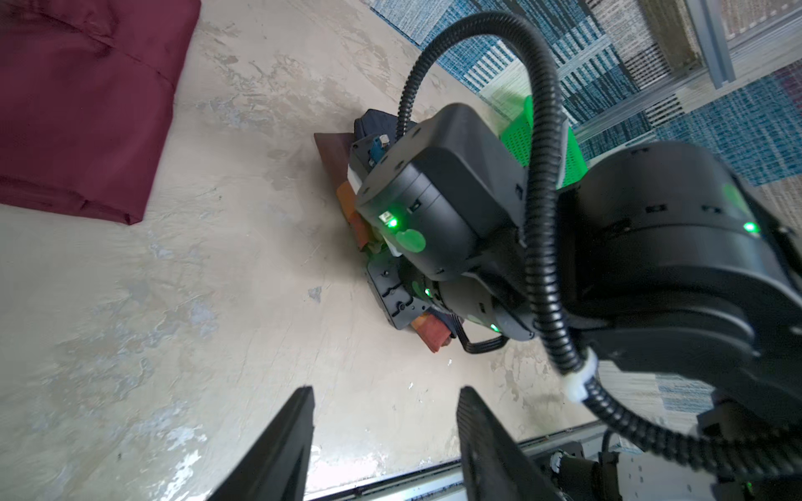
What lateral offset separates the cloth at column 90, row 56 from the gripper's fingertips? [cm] 23.7 cm to the left or so.
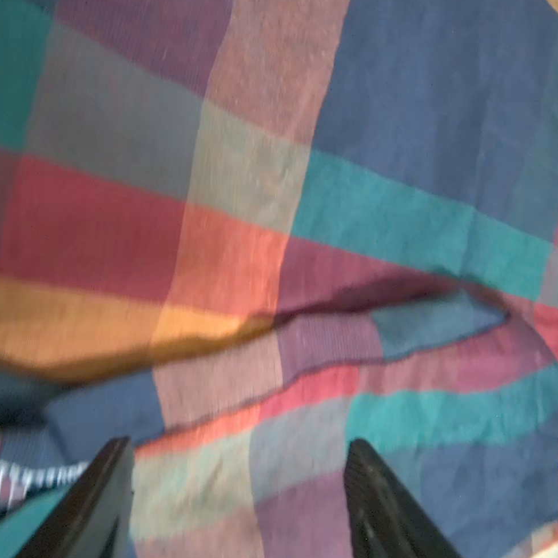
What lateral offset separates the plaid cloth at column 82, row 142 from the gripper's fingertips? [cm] 4.4 cm to the left or so.
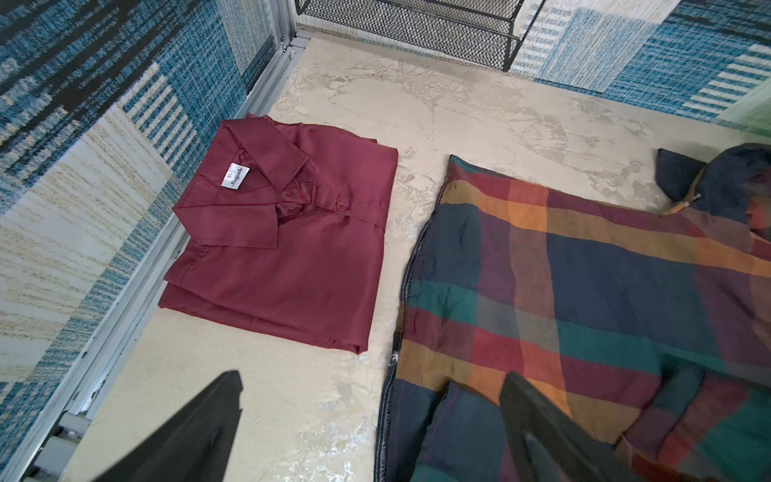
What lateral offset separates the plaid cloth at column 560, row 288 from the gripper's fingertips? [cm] 23.7 cm to the right or so.
